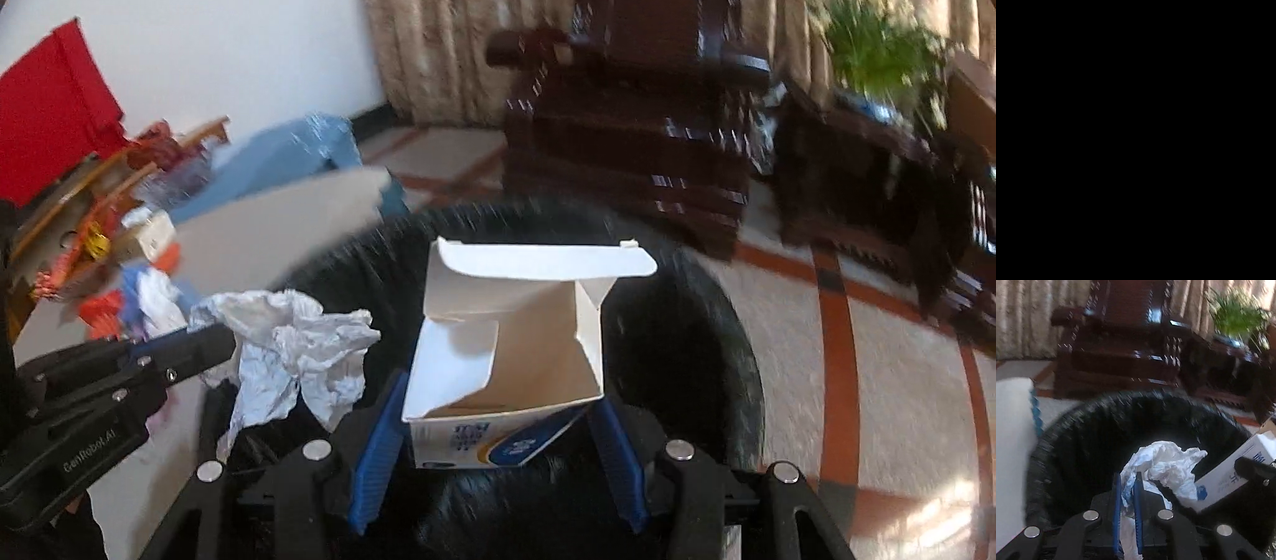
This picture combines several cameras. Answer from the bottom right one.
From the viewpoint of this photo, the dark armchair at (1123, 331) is 147 cm away.
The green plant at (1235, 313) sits 105 cm from the camera.
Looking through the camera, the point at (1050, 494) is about 17 cm away.
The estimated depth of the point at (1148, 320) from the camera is 142 cm.
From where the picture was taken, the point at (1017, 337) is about 166 cm away.
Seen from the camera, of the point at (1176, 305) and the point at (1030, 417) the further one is the point at (1176, 305).
